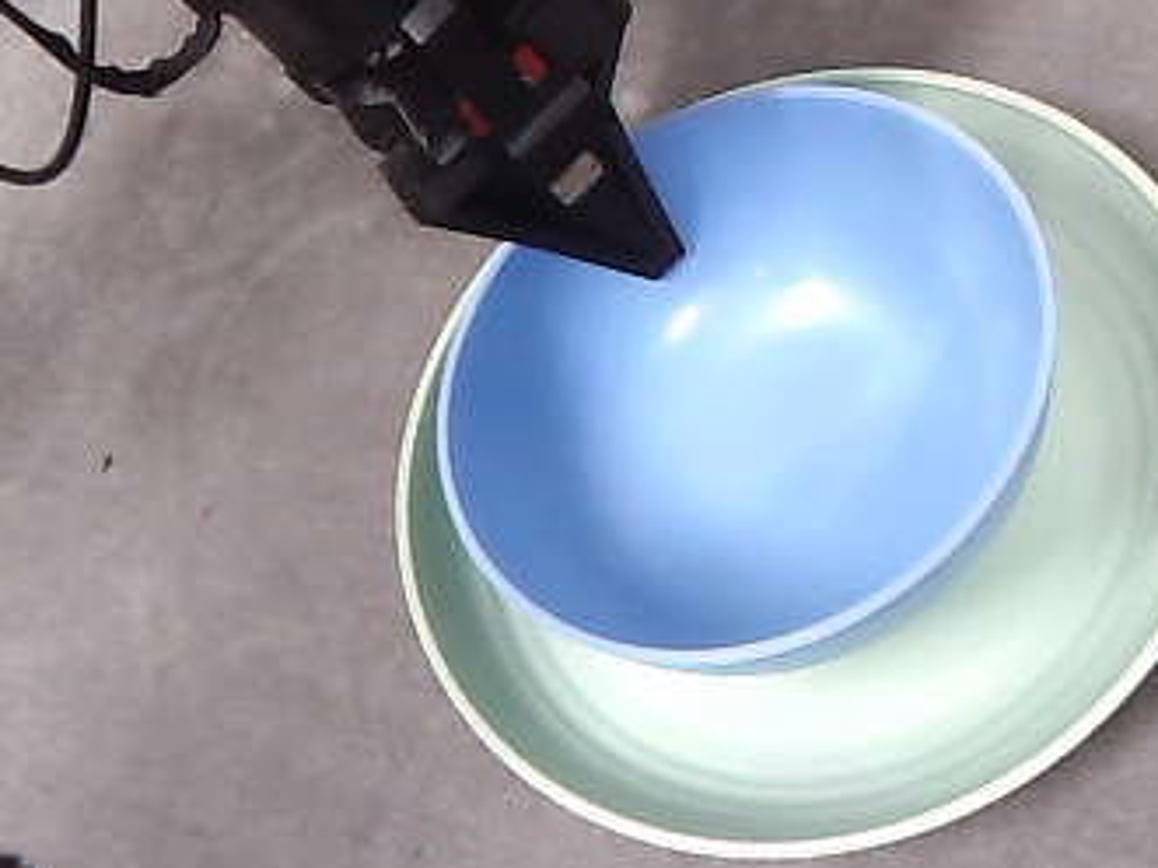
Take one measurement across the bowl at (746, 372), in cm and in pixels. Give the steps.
Physical size ≈ 13.7 cm
Opposite edges: (508, 593), (1005, 178)
Size in pixels = √((1005 - 508)² + (593 - 178)²) = 647 px
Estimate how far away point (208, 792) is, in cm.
41.3
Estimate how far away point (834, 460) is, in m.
0.375
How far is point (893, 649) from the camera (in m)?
0.359
